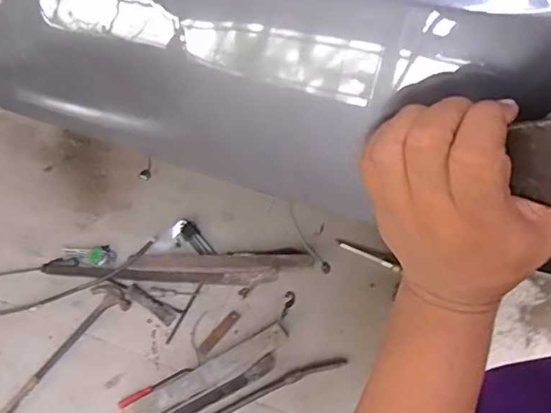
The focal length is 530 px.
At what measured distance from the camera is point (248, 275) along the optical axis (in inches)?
59.04

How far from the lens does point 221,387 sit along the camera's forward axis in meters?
1.31

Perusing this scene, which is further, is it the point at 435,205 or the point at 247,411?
the point at 247,411

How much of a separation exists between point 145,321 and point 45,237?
0.45 m

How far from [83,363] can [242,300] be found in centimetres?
45.8

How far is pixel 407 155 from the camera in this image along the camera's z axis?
0.27 metres

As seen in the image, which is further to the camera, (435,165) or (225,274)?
(225,274)

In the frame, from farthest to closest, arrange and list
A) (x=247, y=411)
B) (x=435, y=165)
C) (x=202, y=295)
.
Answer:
(x=202, y=295)
(x=247, y=411)
(x=435, y=165)

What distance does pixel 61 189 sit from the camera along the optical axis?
1664 millimetres

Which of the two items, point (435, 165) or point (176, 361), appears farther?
point (176, 361)

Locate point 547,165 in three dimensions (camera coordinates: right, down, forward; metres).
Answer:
(0.133, -0.020, 0.262)

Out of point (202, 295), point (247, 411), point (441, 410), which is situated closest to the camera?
point (441, 410)

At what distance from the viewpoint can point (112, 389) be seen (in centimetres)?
133.0

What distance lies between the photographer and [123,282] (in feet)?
4.92

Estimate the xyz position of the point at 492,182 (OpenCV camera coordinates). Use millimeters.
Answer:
(102, -11, 251)

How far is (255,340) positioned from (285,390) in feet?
0.49

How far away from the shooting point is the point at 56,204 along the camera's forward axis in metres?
1.65

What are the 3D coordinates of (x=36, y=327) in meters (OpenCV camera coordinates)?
(-0.673, 0.342, 1.441)

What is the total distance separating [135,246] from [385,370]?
4.436 ft

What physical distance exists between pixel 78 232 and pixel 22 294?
24.1 centimetres

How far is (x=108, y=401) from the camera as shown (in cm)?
131.3

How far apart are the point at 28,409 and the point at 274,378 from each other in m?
0.64

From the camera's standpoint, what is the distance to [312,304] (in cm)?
142.7
